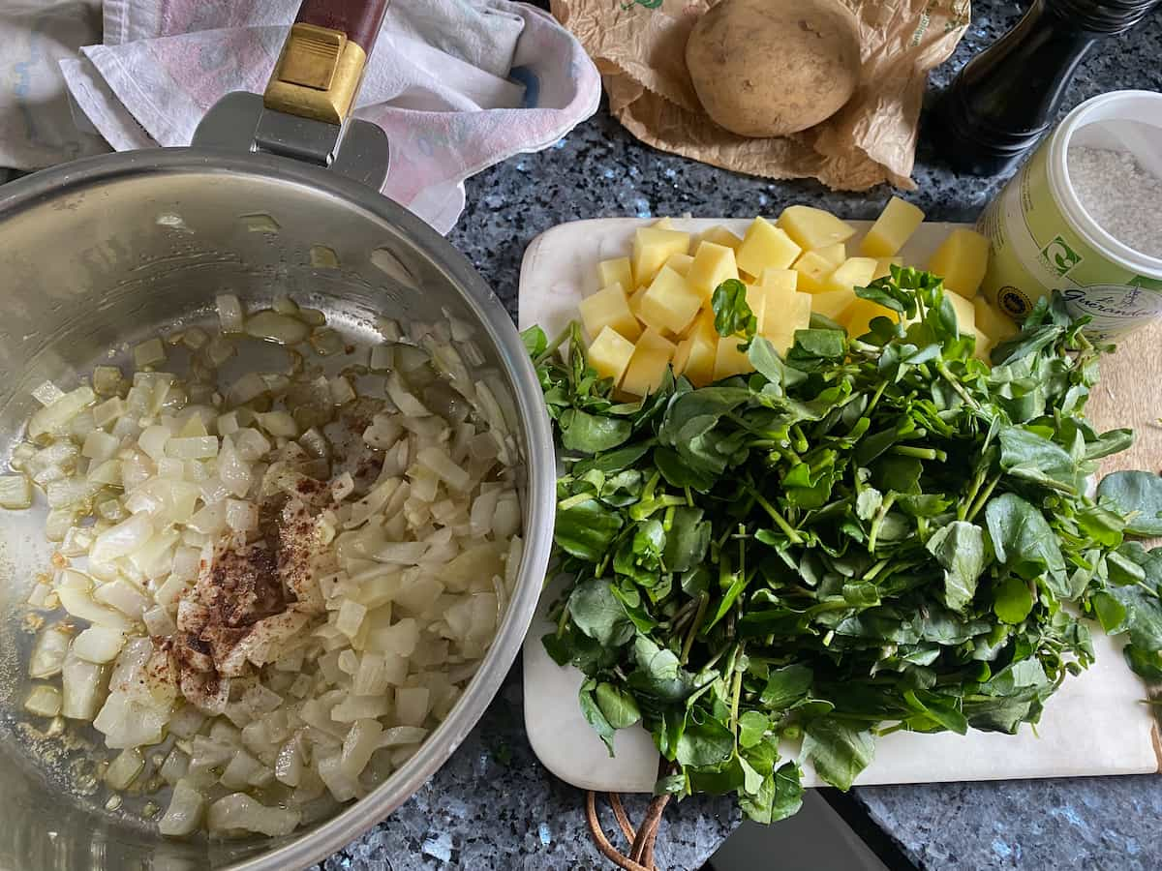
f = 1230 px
- the diced potato cube at x=813, y=226 z distance from camera: 22 inches
- the watercress leaf at x=1024, y=540 length: 2 inches
- viewer distance to the watercress leaf at x=1024, y=540: 18 inches
